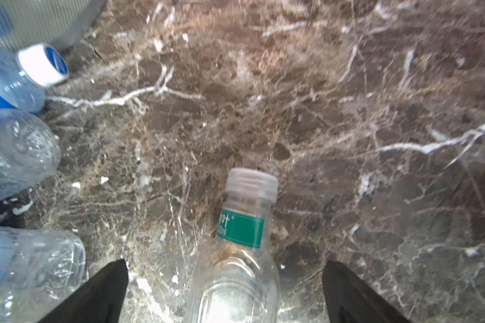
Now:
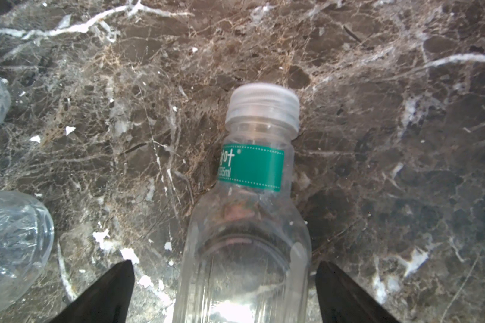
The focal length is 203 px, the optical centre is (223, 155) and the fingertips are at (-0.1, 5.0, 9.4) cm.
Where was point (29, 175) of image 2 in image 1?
[69, 213]
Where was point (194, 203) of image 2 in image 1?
[197, 245]
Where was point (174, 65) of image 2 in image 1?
[188, 135]
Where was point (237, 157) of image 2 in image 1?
[231, 221]
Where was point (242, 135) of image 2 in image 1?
[236, 205]
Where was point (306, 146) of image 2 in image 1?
[285, 206]
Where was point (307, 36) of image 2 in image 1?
[289, 121]
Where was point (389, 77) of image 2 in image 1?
[350, 157]
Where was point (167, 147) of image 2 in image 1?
[178, 199]
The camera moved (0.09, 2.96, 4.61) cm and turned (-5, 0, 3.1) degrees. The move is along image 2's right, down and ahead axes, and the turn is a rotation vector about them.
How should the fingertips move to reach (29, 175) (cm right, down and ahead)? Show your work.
Same point in image 1: (69, 213)
Lens distortion: small
With the camera's turn undone = (69, 213) rotated by (5, 0, -3.1) degrees = (75, 202)
Disparity in x = 75 − 29 = 46 px
Pixels from centre = 75 − 223 = -148 px
Depth = (focal length × move right − pixels from centre × move ahead) ÷ disparity = (203 × 0.09 − (-148) × 4.61) ÷ 46 = (18.27 − (-682.28)) ÷ 46 = 700.55 ÷ 46 = 15.2 cm
Right of the camera ≈ -14.5 cm
Down from the camera ≈ 1.3 cm
From the fingertips = (right, down, depth) − fingertips = (-14.5, 1.3, 15.2) − (-0.1, 5.0, 9.4) = (-14.4, -3.7, 5.8) cm
Between the fingers? no
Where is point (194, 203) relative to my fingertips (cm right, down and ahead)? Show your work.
Same point in image 1: (197, 245)
Lens distortion: small, but non-square pixels can throw off triangulation
Estimated depth ≈ 14.4 cm
Right of the camera ≈ -2.0 cm
Down from the camera ≈ 3.1 cm
From the fingertips = (right, down, depth) − fingertips = (-2.0, 3.1, 14.4) − (-0.1, 5.0, 9.4) = (-1.9, -1.9, 5.0) cm
Between the fingers? no
